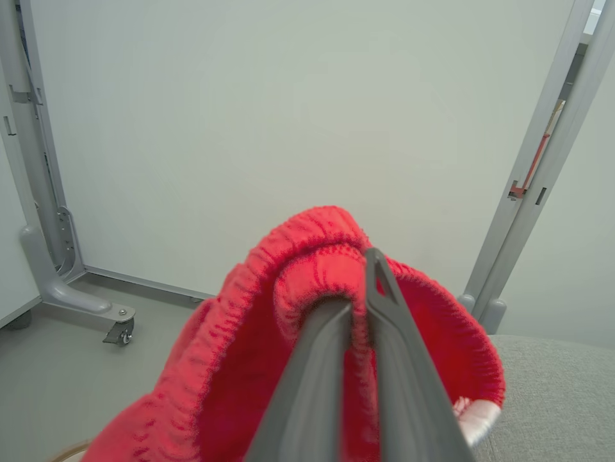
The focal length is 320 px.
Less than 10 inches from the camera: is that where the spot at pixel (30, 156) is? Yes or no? no
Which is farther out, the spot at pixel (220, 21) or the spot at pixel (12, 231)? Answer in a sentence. The spot at pixel (12, 231) sits farther back.
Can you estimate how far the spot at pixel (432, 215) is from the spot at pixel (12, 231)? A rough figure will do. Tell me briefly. About 33 inches.
